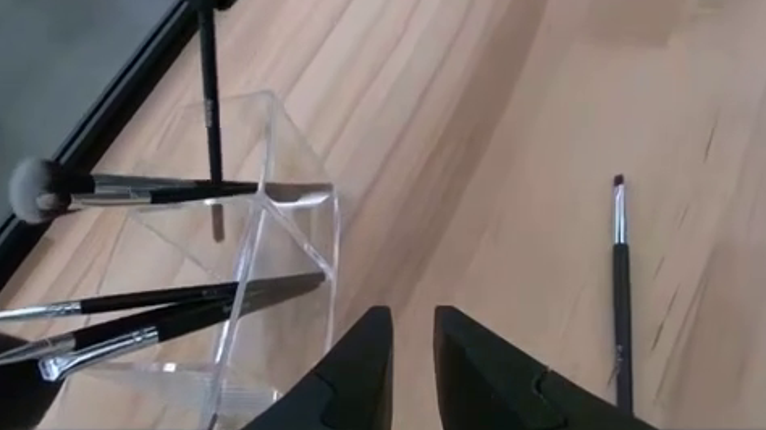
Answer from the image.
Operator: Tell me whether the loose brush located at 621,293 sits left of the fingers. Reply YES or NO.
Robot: NO
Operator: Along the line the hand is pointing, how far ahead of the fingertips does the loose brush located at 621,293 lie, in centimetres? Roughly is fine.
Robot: 10 cm from the fingertips.
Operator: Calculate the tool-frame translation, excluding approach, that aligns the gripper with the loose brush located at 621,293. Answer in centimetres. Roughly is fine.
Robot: Go 9 cm to the right and 4 cm down.
